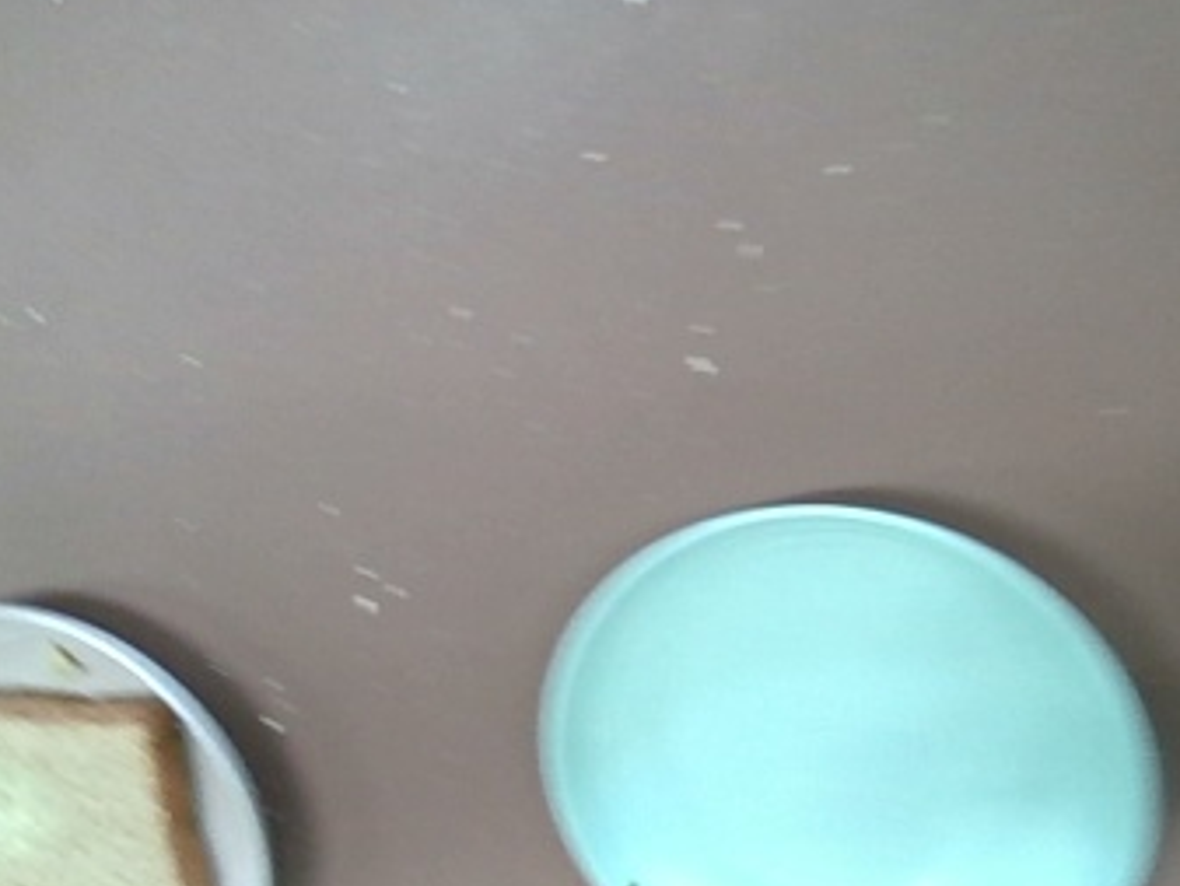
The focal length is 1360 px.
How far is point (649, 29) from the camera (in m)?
0.391
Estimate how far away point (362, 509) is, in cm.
49.3
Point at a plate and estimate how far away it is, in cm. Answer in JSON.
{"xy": [842, 737], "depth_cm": 46.3}
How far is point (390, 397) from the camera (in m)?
0.470
